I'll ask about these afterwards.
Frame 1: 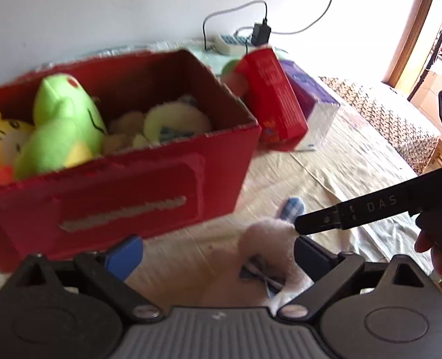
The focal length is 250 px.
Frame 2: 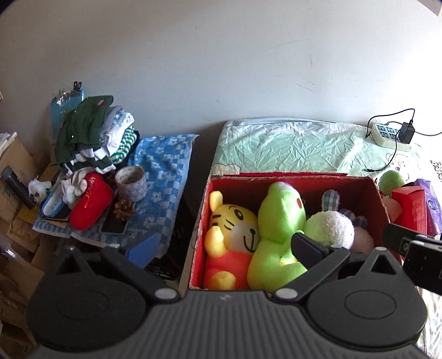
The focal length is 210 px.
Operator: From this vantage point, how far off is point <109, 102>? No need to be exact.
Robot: approx. 51 cm
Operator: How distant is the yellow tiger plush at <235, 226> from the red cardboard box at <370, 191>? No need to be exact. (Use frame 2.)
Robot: approx. 24 cm
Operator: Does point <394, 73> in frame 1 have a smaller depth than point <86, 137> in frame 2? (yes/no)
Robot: no
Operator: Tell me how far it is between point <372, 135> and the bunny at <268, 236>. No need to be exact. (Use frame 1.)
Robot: approx. 43 cm
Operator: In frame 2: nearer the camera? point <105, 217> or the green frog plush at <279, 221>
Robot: the green frog plush at <279, 221>
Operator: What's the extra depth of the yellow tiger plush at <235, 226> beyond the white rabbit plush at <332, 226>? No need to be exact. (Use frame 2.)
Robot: approx. 5 cm
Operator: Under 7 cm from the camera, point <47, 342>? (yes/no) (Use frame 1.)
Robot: yes
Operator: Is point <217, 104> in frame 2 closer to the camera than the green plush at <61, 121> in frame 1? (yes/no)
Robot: no
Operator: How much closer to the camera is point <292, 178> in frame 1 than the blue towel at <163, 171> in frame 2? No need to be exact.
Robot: 20 cm
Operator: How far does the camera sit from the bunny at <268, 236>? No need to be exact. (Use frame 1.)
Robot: approx. 21 cm
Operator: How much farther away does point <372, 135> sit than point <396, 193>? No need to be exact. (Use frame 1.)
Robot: approx. 36 cm
